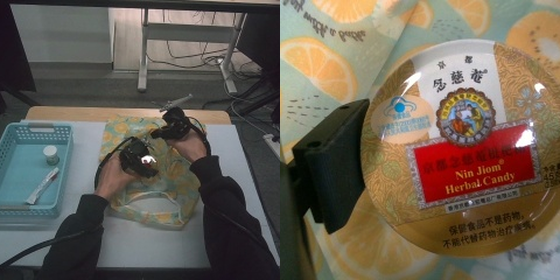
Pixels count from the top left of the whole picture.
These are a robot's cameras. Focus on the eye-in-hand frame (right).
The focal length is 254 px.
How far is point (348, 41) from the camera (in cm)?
13.3
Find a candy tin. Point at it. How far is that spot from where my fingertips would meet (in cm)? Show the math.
Where the fingertips would meet: at (459, 129), depth ≈ 10.8 cm
Candy tin: at (469, 149), depth ≈ 8.0 cm
Ahead = object depth − fingertip depth = 8.0 − 10.8 = -2.8 cm
Right of the fingertips ≈ 0.2 cm
Down from the fingertips ≈ 0.8 cm
Straight-line distance = √(ahead² + right² + down²) = √((-2.8)² + 0.2² + 0.8²) = 2.9 cm
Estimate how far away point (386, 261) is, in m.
0.106
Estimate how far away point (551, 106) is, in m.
0.082
